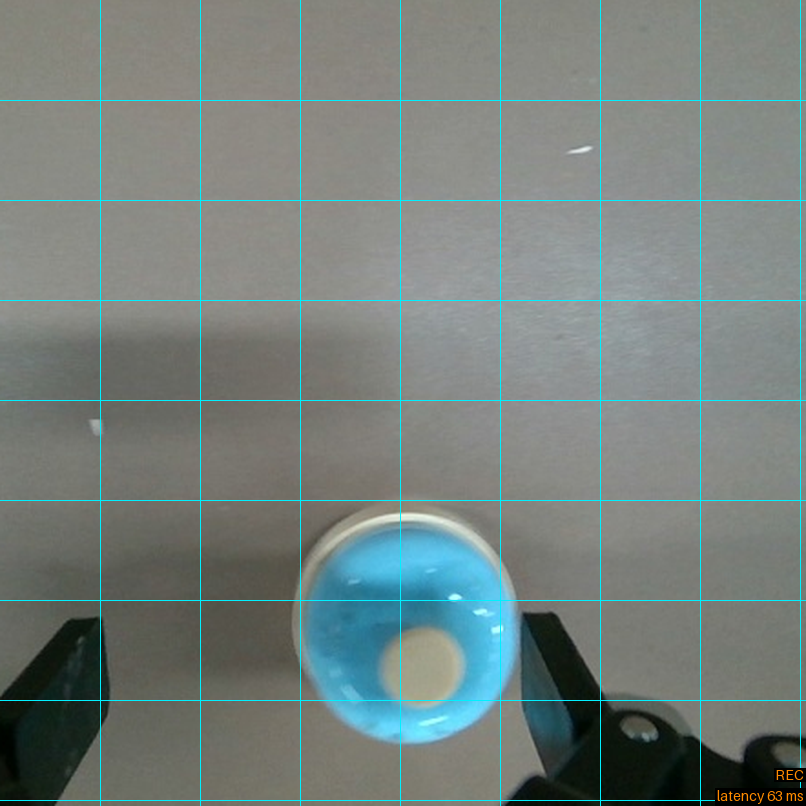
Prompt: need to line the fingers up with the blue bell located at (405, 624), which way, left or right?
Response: right

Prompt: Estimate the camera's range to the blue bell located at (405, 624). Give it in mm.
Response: 179

